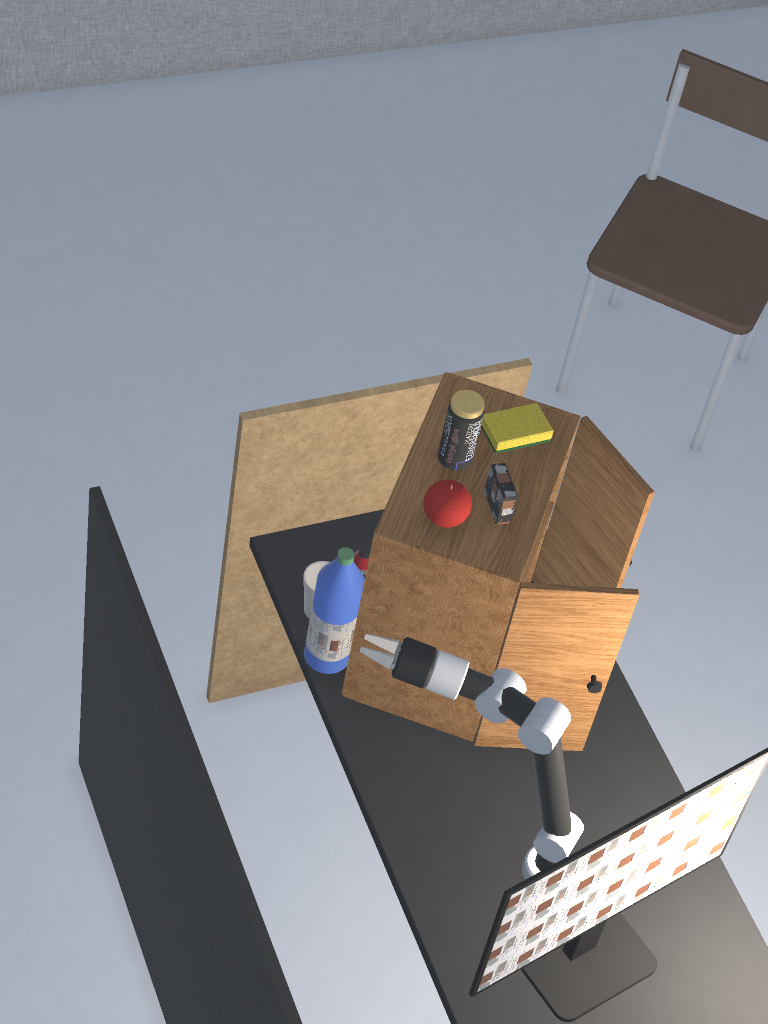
what is distance between the sponge at x=516, y=428 and the jar at x=461, y=430
(in m) Answer in JSON.

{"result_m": 0.17}

Is the sponge at x=516, y=428 less than 7.6 m from the camera? Answer in JSON.

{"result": true}

Tell me how far into the scene the jar at x=461, y=430 sits, measured from the camera. (in m) Answer in JSON.

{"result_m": 3.66}

How much distance separates the camera from the box at x=500, y=493 in m? Answer in JSON.

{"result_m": 3.64}

distance from camera to the bottle at x=334, y=614 in m? Answer in JSON.

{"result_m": 3.89}

quick q: point x=327, y=640 under 6 m from the cam? Answer in JSON.

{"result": true}

How big is the depth gap between point x=150, y=18 and point x=616, y=633 in m? Answer in JSON.

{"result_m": 2.28}

Given 10 m, is point x=169, y=340 nearer the camera than that? Answer in JSON.

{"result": true}

